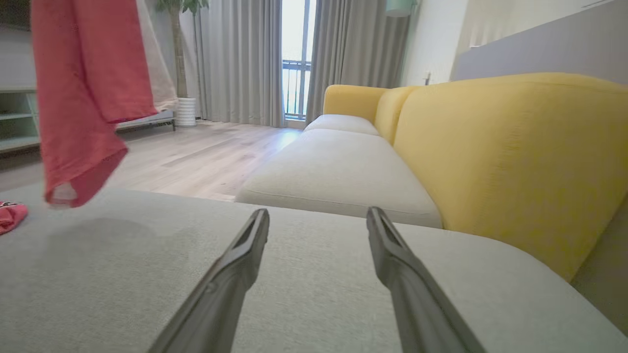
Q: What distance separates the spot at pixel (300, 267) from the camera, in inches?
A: 11.7
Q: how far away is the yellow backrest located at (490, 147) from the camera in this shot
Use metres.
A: 0.515
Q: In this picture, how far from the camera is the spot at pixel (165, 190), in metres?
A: 1.361
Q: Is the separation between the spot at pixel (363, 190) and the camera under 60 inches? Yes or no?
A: Yes.
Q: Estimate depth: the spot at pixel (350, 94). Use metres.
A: 2.648
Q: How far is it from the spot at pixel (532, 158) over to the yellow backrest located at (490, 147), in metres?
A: 0.077
